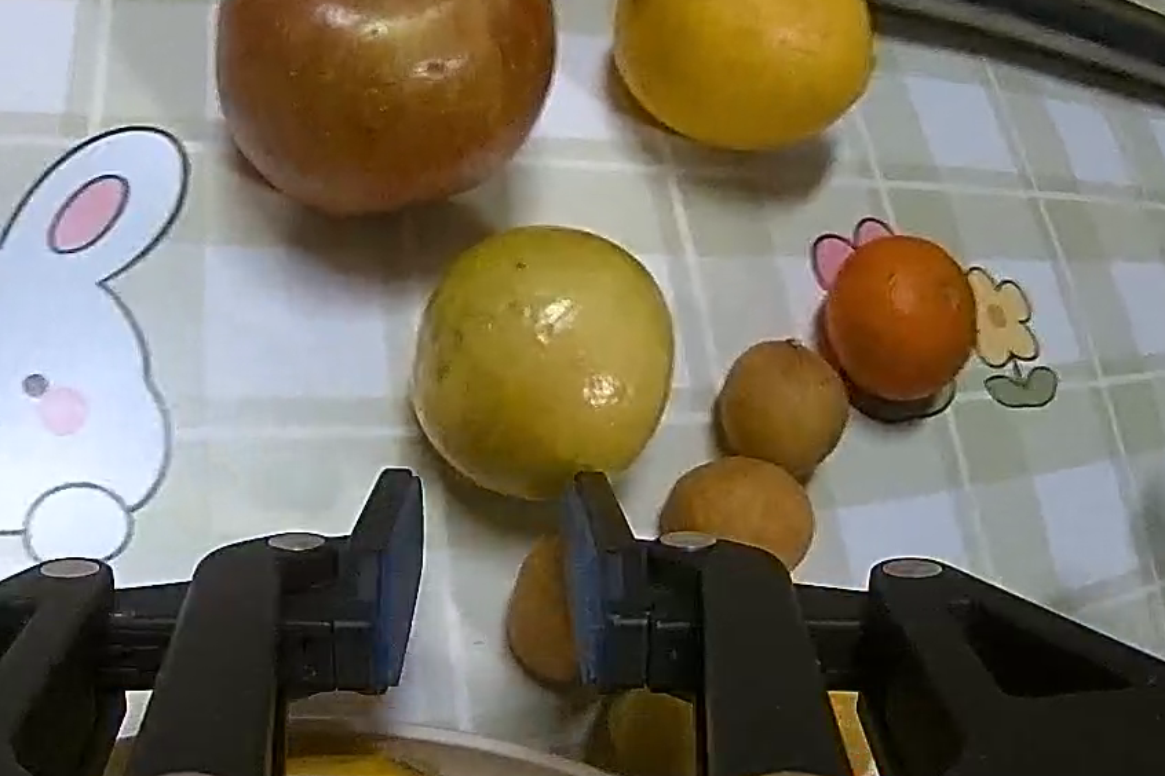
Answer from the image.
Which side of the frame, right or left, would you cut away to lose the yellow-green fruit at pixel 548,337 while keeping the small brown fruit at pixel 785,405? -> left
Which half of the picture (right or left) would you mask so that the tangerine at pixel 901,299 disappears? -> right
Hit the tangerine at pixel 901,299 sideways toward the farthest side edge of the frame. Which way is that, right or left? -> left
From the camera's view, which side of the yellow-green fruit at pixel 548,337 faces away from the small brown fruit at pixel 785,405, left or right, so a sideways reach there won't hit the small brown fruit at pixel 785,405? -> left
